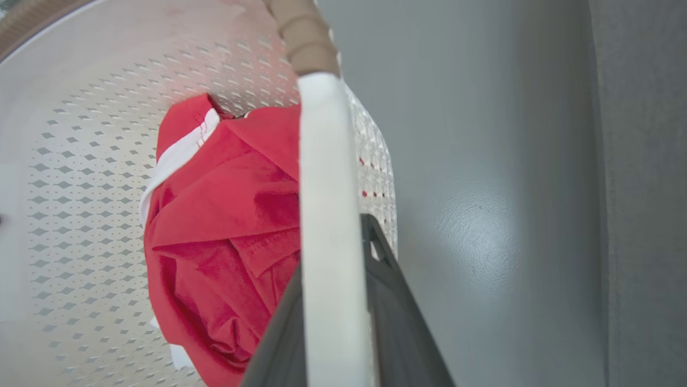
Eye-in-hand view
Of the spot at pixel (55, 161) and the spot at pixel (235, 281), the camera is farther from the spot at pixel (55, 161).
Of the spot at pixel (486, 227) and the spot at pixel (217, 43), the camera is farther from the spot at pixel (486, 227).
Of the spot at pixel (159, 25) and the spot at pixel (68, 333), the camera is farther from the spot at pixel (68, 333).
From the spot at pixel (217, 43) to the spot at pixel (55, 161) it is 0.172 metres.
Along the camera's viewing axis, the spot at pixel (78, 136) is 0.213 metres out.
